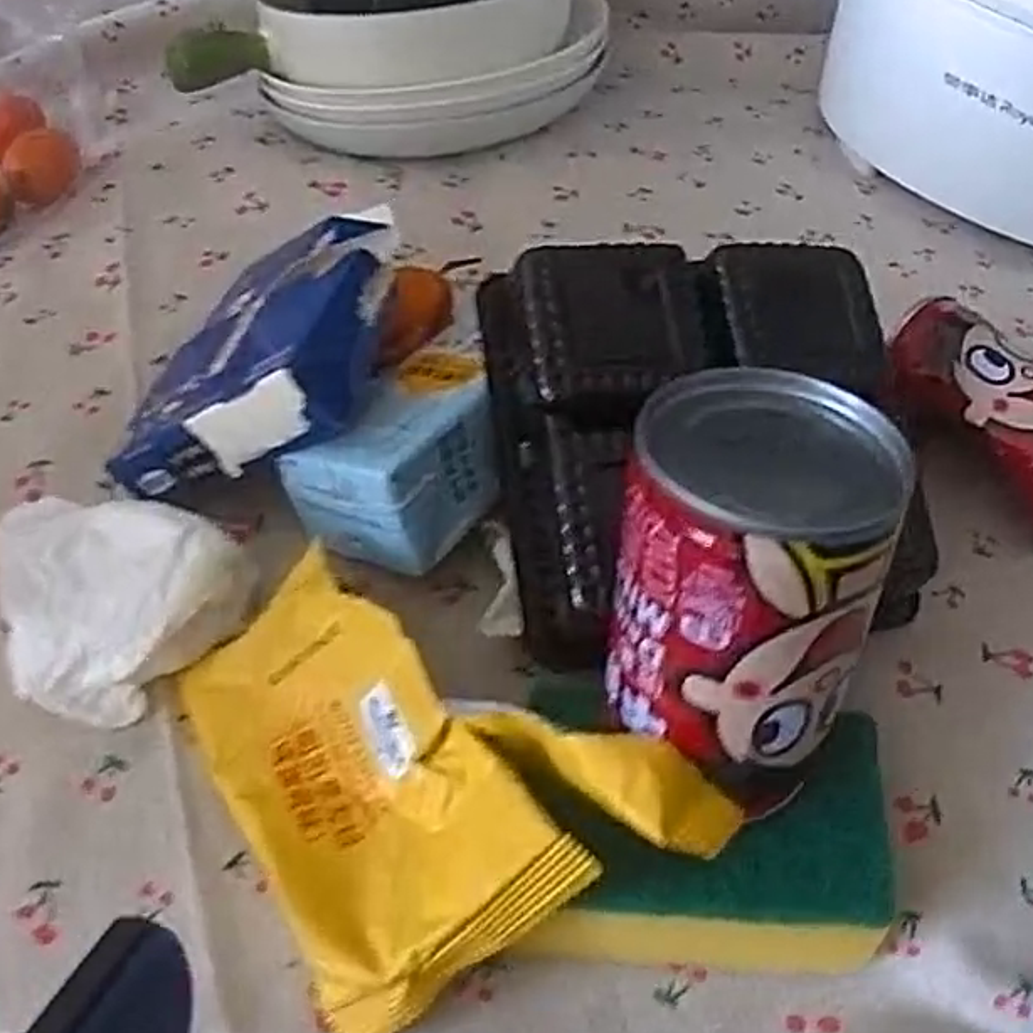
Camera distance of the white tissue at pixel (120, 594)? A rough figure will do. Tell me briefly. About 246 mm.
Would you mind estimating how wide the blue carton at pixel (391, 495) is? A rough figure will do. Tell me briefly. Around 43 mm, I'd say.
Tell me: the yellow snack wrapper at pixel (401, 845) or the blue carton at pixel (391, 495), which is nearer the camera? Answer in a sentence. The yellow snack wrapper is nearer the lens.
